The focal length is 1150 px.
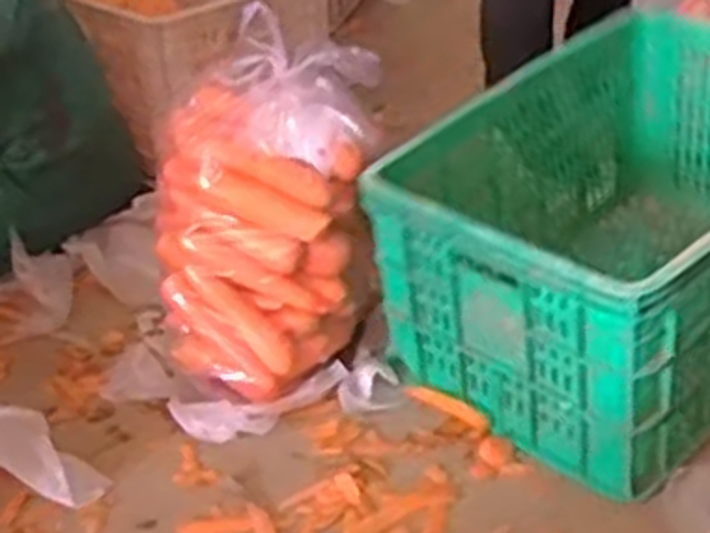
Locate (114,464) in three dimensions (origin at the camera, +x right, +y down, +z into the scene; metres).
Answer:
(-0.246, 0.203, 1.165)

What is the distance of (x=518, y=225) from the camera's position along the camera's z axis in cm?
130.7

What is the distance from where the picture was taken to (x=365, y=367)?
49.45 inches

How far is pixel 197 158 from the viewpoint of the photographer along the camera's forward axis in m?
1.178

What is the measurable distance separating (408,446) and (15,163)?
0.606 metres

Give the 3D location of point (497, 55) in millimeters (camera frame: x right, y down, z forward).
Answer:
(202, -300, 1642)

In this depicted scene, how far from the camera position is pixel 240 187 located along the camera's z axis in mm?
1164

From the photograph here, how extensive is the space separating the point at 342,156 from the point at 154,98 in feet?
1.738

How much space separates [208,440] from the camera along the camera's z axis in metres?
1.189

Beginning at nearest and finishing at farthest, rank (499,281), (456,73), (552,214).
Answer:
1. (499,281)
2. (552,214)
3. (456,73)

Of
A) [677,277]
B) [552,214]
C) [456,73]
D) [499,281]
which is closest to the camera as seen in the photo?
[677,277]

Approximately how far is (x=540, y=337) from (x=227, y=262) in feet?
1.086

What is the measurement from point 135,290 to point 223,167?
0.335 metres

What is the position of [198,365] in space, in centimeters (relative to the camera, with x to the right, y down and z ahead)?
(-16.9, 10.7, 123.5)

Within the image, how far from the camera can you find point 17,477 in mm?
1117

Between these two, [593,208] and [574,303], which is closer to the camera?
[574,303]

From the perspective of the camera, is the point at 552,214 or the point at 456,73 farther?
the point at 456,73

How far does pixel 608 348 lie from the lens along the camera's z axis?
1.030 m

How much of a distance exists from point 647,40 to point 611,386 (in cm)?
52.1

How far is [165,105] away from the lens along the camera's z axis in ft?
5.295

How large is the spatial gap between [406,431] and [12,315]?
535 mm

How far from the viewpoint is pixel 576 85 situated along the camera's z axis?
144.2 cm

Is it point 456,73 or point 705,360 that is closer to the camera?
point 705,360
